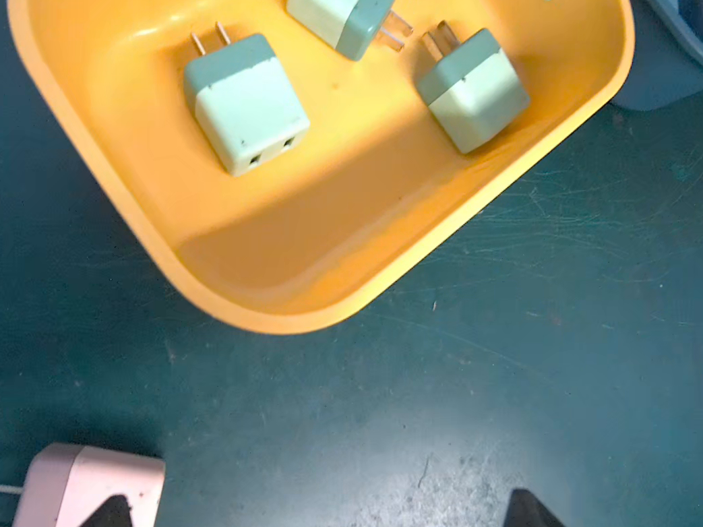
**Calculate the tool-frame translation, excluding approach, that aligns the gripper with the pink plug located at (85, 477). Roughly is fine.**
left by 81 mm; down by 53 mm

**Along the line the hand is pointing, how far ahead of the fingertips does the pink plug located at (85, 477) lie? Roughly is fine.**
42 mm

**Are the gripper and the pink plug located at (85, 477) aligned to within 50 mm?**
no

